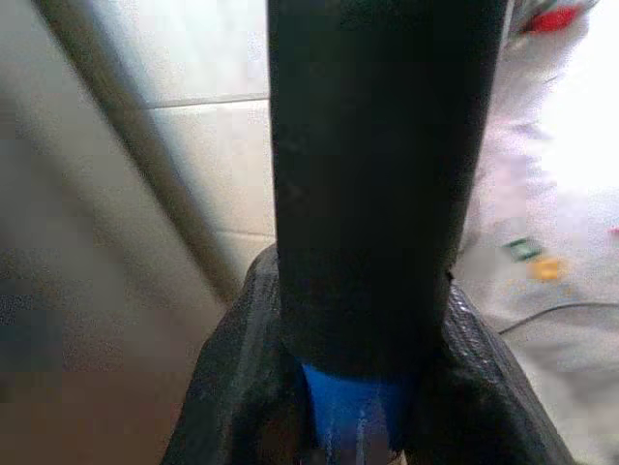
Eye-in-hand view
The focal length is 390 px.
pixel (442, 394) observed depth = 6 centimetres
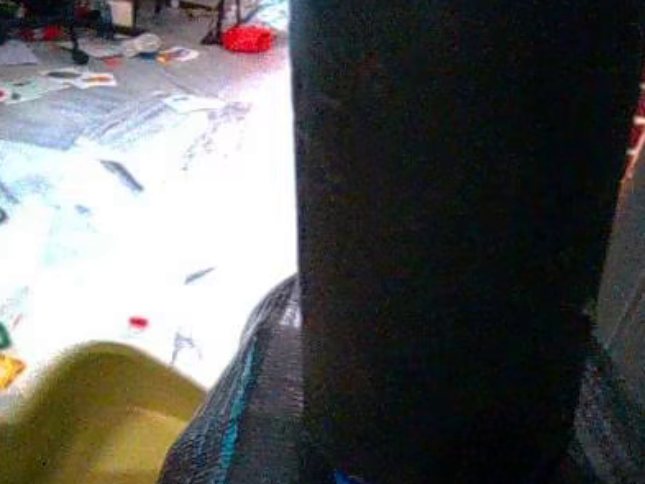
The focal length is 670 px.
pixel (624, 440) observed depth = 6 centimetres
